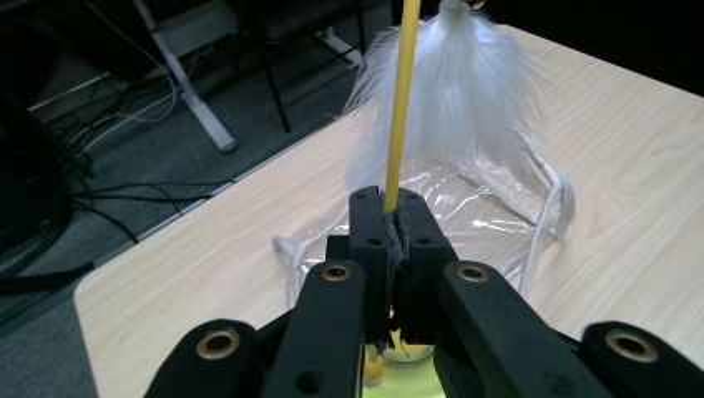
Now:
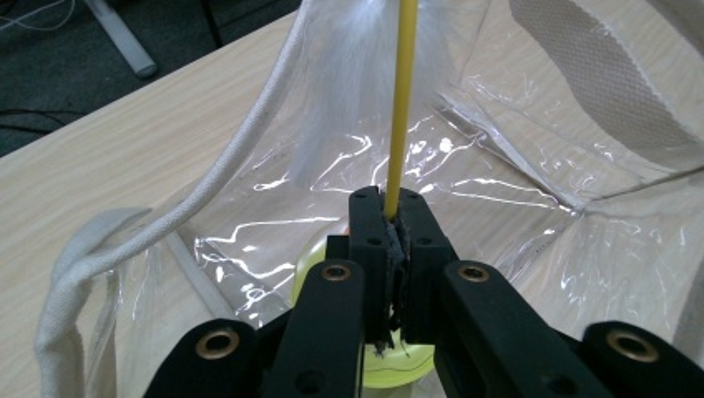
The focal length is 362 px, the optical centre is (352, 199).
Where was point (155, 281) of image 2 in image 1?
[279, 287]
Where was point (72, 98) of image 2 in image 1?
[172, 172]
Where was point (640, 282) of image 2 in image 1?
[599, 282]
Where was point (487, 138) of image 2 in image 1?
[488, 190]
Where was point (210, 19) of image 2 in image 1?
[278, 103]
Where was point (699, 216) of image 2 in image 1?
[646, 236]
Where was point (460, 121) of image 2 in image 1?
[468, 180]
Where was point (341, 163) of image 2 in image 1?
hidden
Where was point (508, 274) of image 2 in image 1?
[505, 278]
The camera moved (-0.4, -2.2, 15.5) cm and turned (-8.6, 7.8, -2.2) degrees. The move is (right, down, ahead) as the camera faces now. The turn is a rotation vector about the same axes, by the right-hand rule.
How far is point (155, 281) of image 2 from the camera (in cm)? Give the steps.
In image 1: (279, 287)
Lens distortion: small
With the camera's turn undone = (279, 287) rotated by (8.6, -7.8, 2.2) degrees = (226, 229)
Shift in x = 226 − 155 = 71 px
Pixels from centre = 226 − 352 = -126 px
Depth = (focal length × move right − pixels from centre × move ahead) ÷ shift = (362 × (-0.4) − (-126) × 15.5) ÷ 71 = (-144.8 − (-1953)) ÷ 71 = 1808.2 ÷ 71 = 25.5 cm
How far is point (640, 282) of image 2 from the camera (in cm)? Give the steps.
In image 1: (599, 282)
Lens distortion: small
With the camera's turn undone = (599, 282) rotated by (8.6, -7.8, 2.2) degrees = (526, 230)
Shift in x = 526 − 640 = -114 px
Pixels from centre = 526 − 352 = 174 px
Depth = (focal length × move right − pixels from centre × move ahead) ÷ shift = (362 × (-0.4) − 174 × 15.5) ÷ (-114) = (-144.8 − 2697) ÷ (-114) = -2841.8 ÷ (-114) = 24.9 cm
